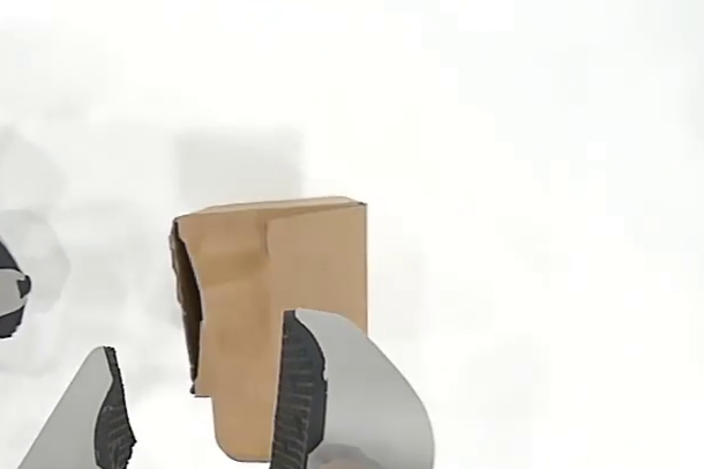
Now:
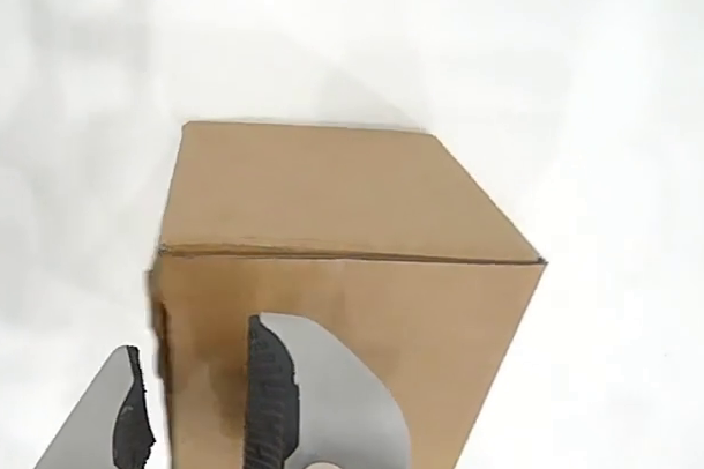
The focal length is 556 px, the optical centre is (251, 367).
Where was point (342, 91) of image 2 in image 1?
[351, 186]
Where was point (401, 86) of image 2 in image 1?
[385, 180]
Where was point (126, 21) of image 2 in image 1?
[232, 156]
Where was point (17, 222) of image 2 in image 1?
[162, 273]
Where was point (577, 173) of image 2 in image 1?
[512, 226]
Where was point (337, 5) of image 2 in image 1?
[343, 140]
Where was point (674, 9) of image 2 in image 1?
[543, 122]
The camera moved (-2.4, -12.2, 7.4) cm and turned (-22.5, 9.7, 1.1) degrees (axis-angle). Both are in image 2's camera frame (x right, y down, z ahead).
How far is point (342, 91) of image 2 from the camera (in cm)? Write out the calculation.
Same point in image 1: (351, 186)
Lens distortion: small
With the camera's turn undone = (351, 186) rotated by (22.5, -9.7, -1.1) degrees = (261, -104)
Parallax in y = -104 - 91 = -195 px
Pixels from centre = -104 - 367 = -471 px
Depth = (focal length · move down - pixels from centre · move ahead) / parallax = (556 · (-12.2) - (-471) · 7.4) / (-195) = (-6783.2 - (-3485.4)) / (-195) = -3297.8 / (-195) = 16.9 cm
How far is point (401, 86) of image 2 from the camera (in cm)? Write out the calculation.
Same point in image 1: (385, 180)
Lens distortion: too large to triangulate
Estimated depth ≈ 17.0 cm
